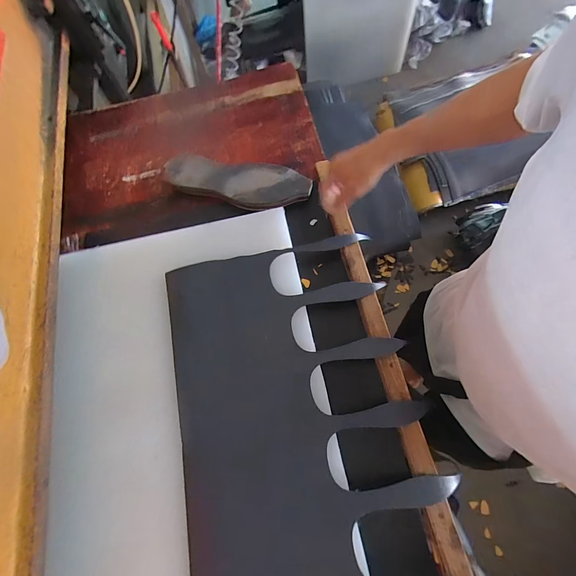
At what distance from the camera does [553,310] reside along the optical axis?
245 millimetres

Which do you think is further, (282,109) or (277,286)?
(282,109)

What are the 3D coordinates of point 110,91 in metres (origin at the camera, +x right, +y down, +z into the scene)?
(-0.553, -0.615, 0.933)

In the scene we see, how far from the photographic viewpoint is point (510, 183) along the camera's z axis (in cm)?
142.6

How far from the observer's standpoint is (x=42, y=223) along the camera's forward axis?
0.566 metres

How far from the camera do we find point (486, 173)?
1.401 metres

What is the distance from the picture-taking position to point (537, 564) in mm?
1062

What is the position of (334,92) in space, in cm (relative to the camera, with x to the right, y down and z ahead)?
(28.5, -120.7, 184.7)

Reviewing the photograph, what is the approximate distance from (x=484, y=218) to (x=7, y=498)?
155.3 centimetres

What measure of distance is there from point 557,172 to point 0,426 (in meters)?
0.696

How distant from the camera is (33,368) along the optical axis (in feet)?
1.537

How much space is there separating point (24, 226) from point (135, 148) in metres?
0.327

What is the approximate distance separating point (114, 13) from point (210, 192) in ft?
5.798

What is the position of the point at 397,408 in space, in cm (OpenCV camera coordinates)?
(17.1, 18.8, 46.6)

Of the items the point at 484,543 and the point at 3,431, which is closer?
the point at 3,431

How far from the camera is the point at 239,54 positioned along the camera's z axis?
179.0 centimetres

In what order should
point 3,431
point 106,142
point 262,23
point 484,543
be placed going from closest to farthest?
point 3,431, point 106,142, point 484,543, point 262,23

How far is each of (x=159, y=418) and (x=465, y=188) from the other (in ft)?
5.216

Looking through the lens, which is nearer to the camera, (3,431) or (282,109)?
(3,431)

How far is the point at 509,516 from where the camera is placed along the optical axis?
1.138 meters

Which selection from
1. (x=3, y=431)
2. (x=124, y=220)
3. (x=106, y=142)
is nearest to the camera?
(x=3, y=431)

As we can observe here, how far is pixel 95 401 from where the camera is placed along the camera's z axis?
1.586 ft

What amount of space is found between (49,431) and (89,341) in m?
0.140
